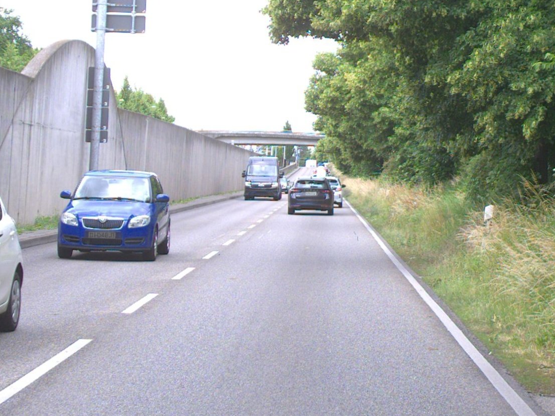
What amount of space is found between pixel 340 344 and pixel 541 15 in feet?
45.0

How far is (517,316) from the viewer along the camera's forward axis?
60.9 feet

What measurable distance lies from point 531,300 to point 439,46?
45.1 ft

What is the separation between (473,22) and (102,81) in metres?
19.5

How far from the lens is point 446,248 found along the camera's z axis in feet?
121

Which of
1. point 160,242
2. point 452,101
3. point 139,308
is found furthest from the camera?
point 452,101

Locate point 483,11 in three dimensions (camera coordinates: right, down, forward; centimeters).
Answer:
(348, -329, 2886)

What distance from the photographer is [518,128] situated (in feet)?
92.2

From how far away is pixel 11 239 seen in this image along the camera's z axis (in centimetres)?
1467

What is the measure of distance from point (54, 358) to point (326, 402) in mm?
3282

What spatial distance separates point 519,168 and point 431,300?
860 centimetres

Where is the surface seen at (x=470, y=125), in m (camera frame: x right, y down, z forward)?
(3.64, -1.55, 32.42)

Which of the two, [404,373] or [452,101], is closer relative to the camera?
[404,373]

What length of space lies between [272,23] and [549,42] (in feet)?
19.8

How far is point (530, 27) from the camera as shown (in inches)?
1106

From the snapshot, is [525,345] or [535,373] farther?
[525,345]

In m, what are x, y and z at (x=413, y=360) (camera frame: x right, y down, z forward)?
(1.17, 1.29, 14.67)

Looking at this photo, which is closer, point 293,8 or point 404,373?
point 404,373

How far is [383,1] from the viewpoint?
95.7 feet

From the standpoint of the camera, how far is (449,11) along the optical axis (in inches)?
1122

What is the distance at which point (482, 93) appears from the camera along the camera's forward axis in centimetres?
2759

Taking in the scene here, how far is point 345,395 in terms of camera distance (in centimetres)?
1217

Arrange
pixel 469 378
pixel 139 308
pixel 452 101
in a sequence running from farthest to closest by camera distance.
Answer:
pixel 452 101, pixel 139 308, pixel 469 378
